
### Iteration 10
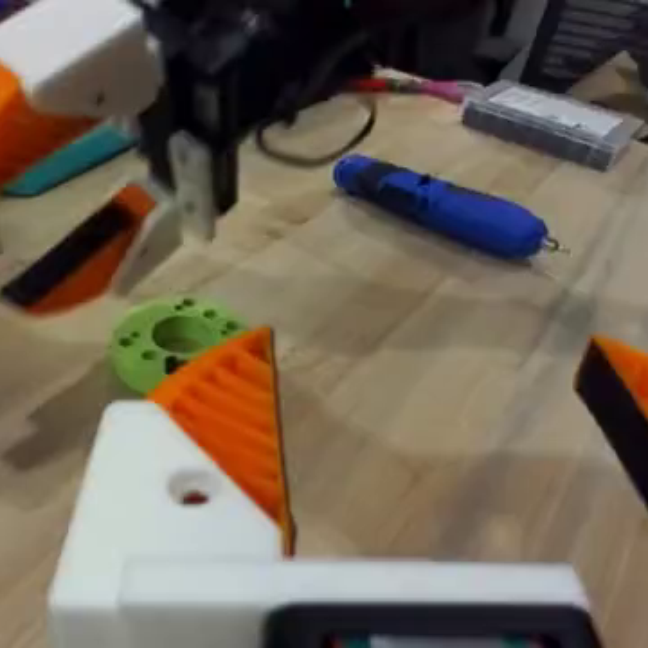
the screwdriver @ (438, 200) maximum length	225 millimetres

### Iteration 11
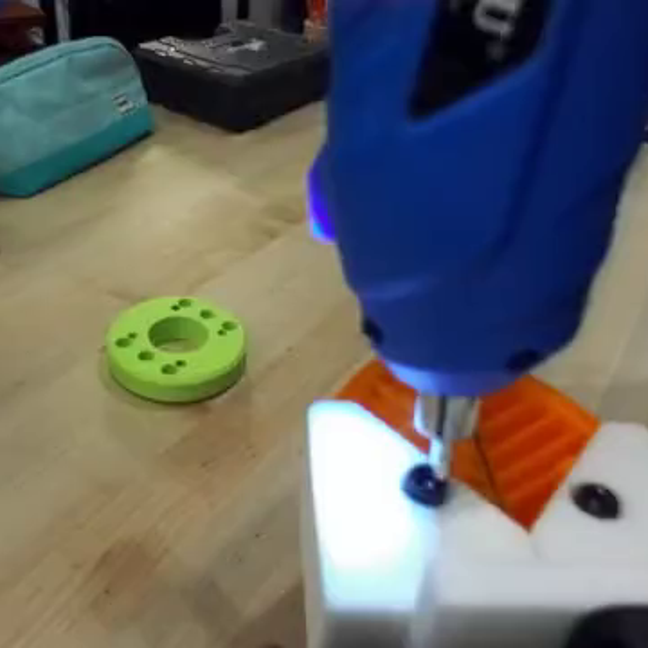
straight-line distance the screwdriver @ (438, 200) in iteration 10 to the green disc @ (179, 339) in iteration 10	279 millimetres
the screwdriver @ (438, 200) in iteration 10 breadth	43 millimetres
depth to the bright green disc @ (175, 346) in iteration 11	435 millimetres
